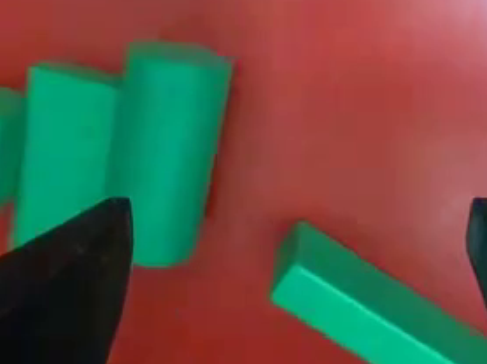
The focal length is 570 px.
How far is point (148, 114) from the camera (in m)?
0.138
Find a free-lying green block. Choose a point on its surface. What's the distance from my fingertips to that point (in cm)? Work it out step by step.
Where the fingertips would meet: pixel (302, 224), depth ≈ 11.0 cm
Free-lying green block: pixel (72, 91), depth ≈ 15.0 cm
Ahead = object depth - fingertip depth = 15.0 - 11.0 = 4.0 cm
Right of the fingertips ≈ -5.7 cm
Down from the fingertips ≈ -2.8 cm
Straight-line distance = √(ahead² + right² + down²) = √(4.0² + (-5.7)² + (-2.8)²) = 7.5 cm
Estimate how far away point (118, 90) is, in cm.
14.9
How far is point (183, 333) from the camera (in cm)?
19.5
